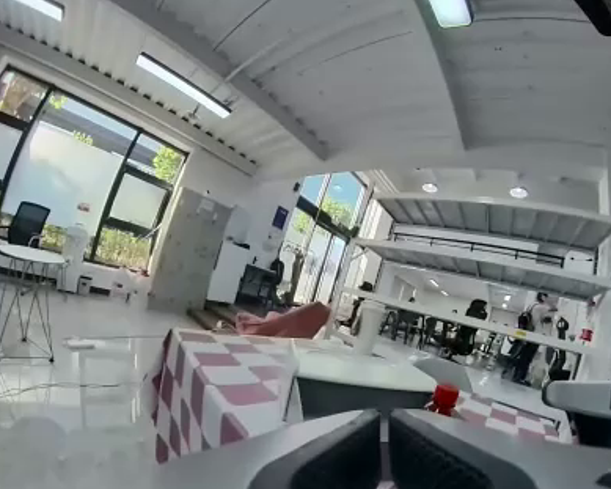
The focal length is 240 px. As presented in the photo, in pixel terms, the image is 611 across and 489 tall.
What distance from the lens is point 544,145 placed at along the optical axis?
1.506 meters

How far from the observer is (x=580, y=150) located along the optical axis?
4.074ft

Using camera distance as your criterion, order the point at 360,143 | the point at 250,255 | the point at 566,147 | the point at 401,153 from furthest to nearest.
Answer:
the point at 250,255, the point at 360,143, the point at 401,153, the point at 566,147

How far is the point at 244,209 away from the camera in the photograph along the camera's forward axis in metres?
4.537

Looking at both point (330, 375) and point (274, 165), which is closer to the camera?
point (330, 375)

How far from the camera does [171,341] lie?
53.8 cm

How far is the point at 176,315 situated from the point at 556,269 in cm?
444.9

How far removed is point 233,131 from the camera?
12.877 feet

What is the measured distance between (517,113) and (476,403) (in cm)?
242.2

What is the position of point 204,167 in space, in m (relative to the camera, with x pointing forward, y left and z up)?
(4.337, 1.784, 1.363)

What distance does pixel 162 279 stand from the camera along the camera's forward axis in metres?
3.596

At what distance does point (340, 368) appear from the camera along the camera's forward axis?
1.089ft

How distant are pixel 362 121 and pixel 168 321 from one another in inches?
138.04

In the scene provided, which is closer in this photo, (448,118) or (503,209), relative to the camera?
(503,209)

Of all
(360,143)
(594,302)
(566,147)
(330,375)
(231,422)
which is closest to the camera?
(231,422)

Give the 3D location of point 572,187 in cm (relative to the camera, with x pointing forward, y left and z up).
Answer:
(351.3, -615.9, 185.6)

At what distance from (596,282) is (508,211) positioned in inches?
30.88

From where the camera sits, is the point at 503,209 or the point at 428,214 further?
the point at 428,214

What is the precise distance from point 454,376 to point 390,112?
2.577m

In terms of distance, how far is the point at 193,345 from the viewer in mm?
490

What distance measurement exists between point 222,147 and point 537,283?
495.0cm

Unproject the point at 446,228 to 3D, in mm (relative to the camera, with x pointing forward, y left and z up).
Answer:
(2068, -1350, 204)

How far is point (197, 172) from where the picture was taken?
13.947 ft
